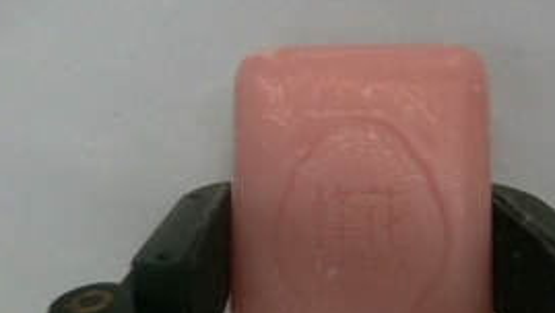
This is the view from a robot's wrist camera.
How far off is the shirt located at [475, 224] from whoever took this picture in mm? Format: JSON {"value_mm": null}
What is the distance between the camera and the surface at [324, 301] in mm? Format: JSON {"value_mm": 75}
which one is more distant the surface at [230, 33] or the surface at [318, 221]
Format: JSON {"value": "surface at [230, 33]"}
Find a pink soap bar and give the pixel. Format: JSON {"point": [360, 231]}
